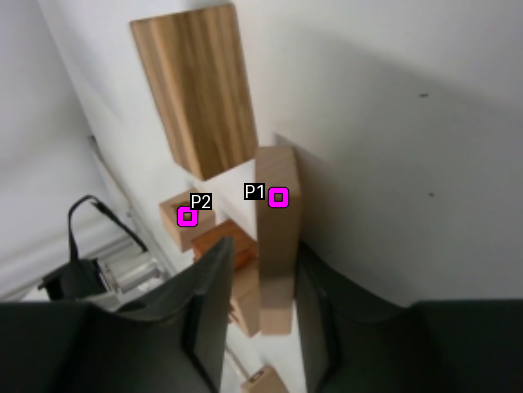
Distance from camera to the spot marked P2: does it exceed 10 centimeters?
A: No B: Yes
B
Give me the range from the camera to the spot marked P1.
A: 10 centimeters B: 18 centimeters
A
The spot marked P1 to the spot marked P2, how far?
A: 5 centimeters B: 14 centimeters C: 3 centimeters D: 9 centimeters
B
